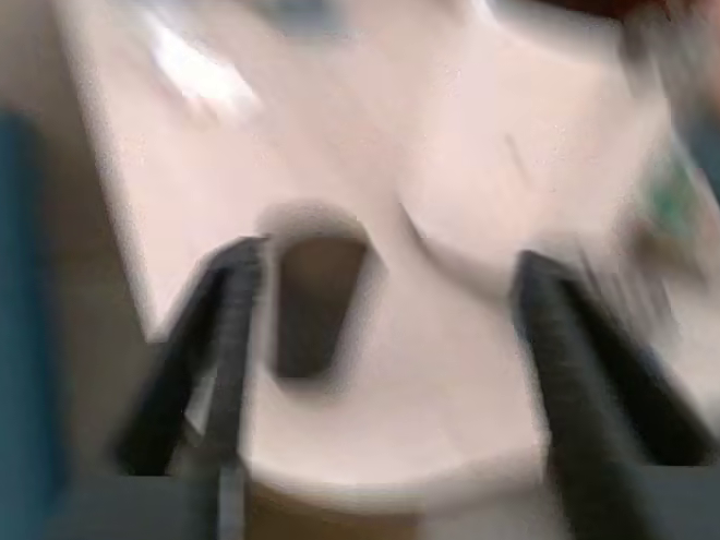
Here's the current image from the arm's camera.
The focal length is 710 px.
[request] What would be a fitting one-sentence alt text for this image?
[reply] A blurry view of a dark cup on a pale tabletop between two black gripper fingers.
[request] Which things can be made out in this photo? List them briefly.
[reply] Dark cup, pale table, black gripper fingers, blurry items at the edges
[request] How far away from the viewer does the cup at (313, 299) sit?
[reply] Around 0.477m.
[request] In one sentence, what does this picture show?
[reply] A motion-blurred view past two dark gripper fingers shows a pale table with a dark cup on it, a bright glare at the upper left and indistinct items along the right side.
